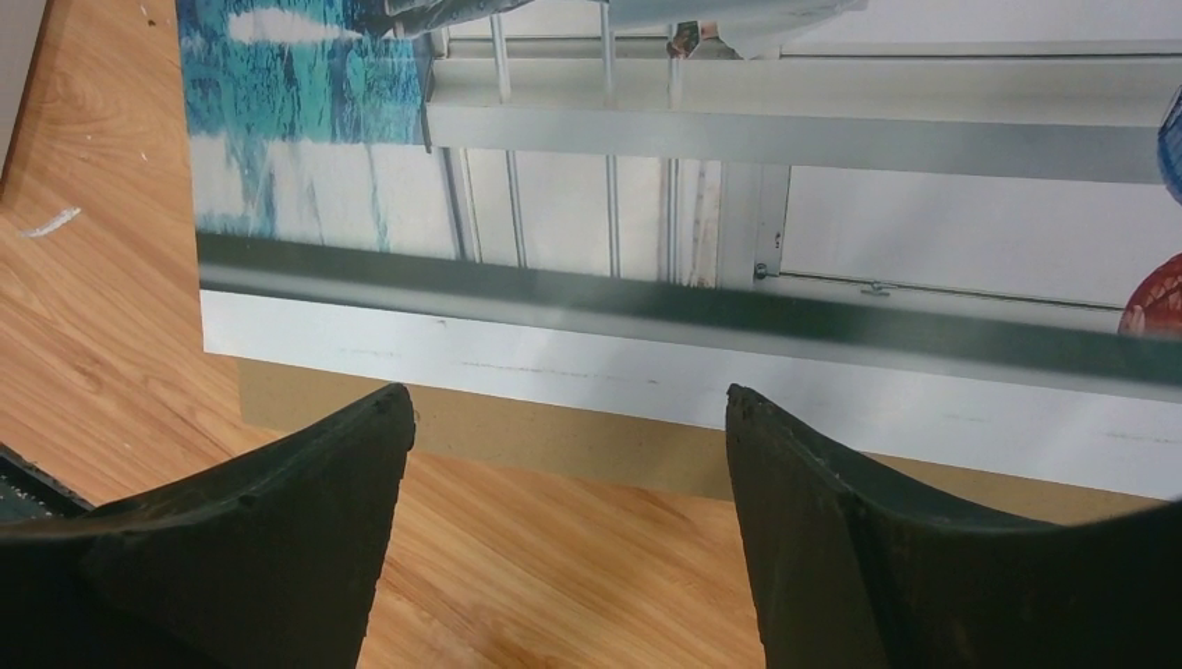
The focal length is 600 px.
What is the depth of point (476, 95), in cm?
19.6
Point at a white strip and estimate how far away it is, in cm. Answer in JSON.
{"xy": [1089, 439], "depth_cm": 16.1}
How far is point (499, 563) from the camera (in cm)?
25.3
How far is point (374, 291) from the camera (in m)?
0.22
